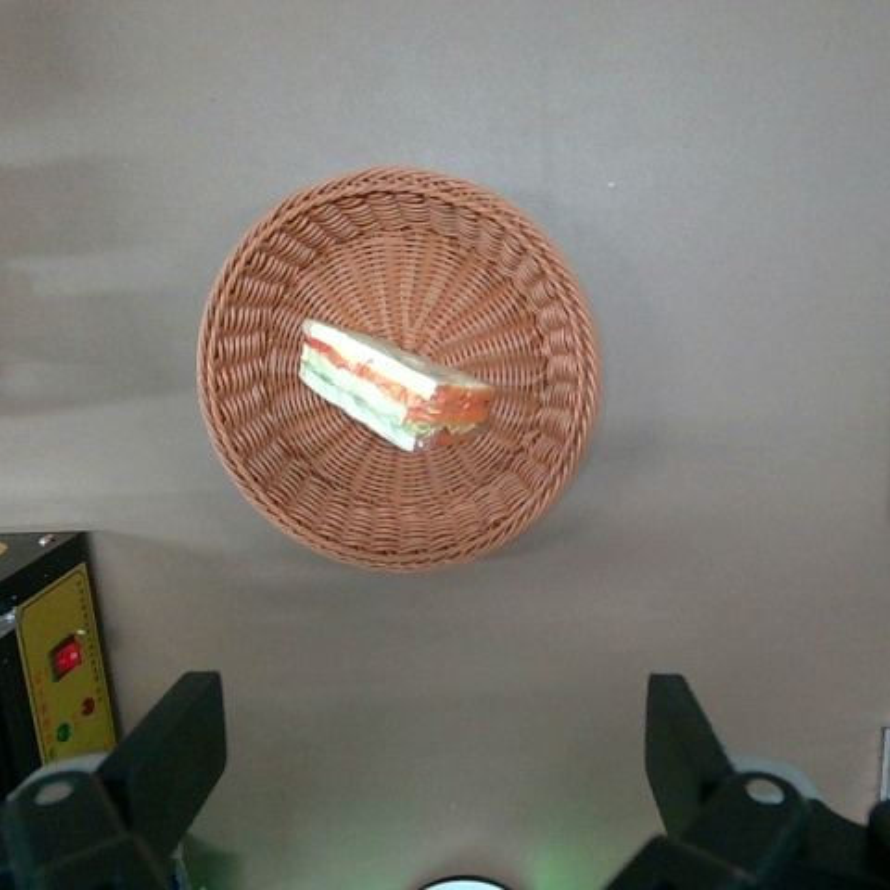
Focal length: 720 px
- At what distance from the camera does the basket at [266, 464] appear in inches? Answer in a sentence.
- The basket has a depth from the camera of 21.9 in.
- What forward advance puts the fingertips level with the sandwich in inches? Answer in a sentence.
- The along-axis distance from the fingertips to the sandwich works out to 12.4 in.
- Move the end effector until it points at the sandwich — how far in each direction, sideways and vertical in inches? Answer in a sentence.
- Aligning the claw with the sandwich in the end effector's frame takes 2.1 in left and 1.8 in up.
